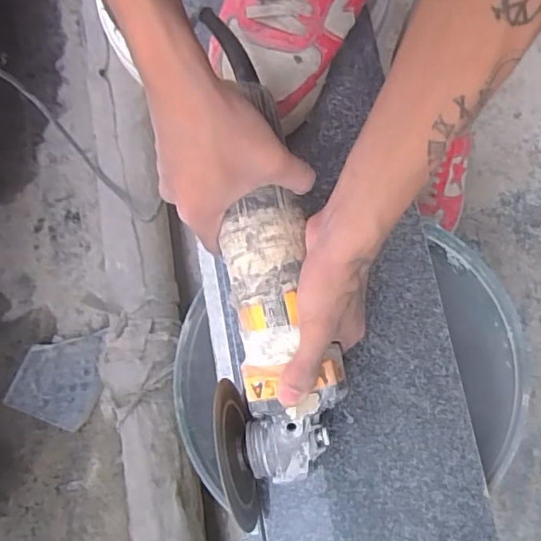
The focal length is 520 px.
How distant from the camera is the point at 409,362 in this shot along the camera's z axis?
411 millimetres

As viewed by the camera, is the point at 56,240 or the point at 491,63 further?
the point at 56,240

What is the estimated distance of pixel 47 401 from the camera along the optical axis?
2.498 feet

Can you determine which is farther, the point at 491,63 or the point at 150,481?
the point at 150,481

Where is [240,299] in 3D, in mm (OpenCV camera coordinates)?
(-18, 21, 362)

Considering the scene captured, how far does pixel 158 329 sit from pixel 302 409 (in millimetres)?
407

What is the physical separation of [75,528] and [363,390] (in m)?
0.535

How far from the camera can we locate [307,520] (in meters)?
0.386

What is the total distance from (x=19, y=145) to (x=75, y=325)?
0.298 m

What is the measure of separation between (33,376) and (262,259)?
56.0cm

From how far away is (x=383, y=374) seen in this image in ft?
1.347

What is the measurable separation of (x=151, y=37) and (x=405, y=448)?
0.322 meters

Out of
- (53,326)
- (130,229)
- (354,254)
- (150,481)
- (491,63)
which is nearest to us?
(491,63)

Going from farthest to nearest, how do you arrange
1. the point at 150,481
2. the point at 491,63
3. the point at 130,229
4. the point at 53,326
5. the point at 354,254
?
the point at 53,326 > the point at 130,229 > the point at 150,481 > the point at 354,254 > the point at 491,63

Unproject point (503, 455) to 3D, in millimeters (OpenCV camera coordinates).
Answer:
(197, 157, 401)

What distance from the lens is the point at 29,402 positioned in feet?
2.512

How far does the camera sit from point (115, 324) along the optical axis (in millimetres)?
715

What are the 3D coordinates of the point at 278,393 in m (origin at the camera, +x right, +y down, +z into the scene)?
(0.006, 0.081, 0.336)

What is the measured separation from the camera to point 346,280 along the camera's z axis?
1.093ft

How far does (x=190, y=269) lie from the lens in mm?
813

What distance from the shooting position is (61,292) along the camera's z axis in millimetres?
848

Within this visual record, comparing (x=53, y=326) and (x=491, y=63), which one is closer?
(x=491, y=63)

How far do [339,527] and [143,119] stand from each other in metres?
0.630
